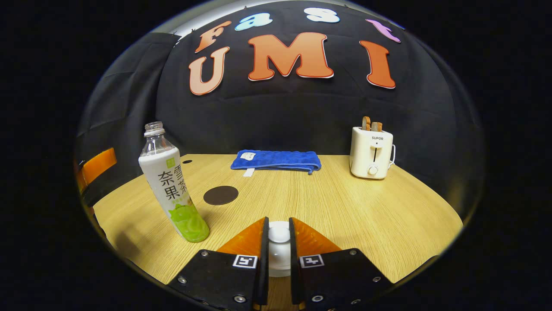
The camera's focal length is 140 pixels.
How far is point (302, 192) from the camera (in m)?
0.325
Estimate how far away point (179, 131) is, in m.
0.672
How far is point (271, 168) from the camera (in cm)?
49.7
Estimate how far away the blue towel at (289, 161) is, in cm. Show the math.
Real size ≈ 34.0 cm
Edge pixels: (234, 160), (320, 163)
Apparent size = √((320 - 234)² + (163 - 160)²) = 86 px
Distance = focal length · real size / apparent size = 140 · 34.0 / 86 = 55.3 cm
